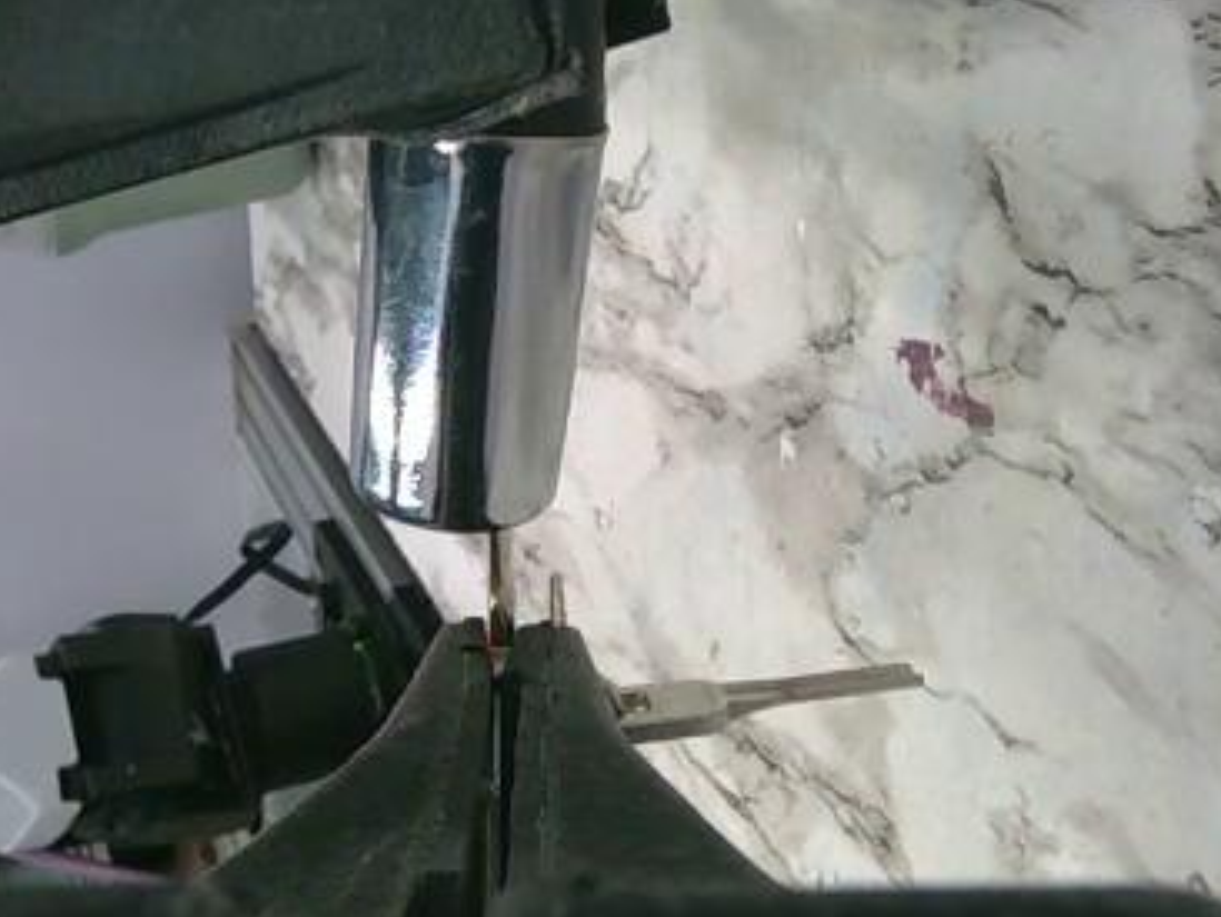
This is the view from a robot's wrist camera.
The chrome cylinder is approximately 20 mm in width.
Judging from the image, the chrome cylinder is about 37 mm long.
In camera coordinates, the chrome cylinder has a depth of 115 mm.
